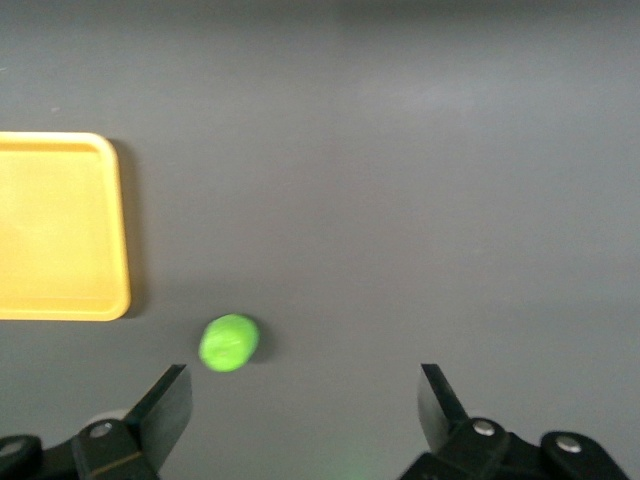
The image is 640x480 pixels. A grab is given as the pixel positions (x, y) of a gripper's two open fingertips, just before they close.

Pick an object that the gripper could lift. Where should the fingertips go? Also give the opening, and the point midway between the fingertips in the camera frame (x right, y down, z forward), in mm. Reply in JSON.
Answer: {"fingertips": [[200, 328], [256, 357]], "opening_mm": 89, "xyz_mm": [-133, 144, 548]}

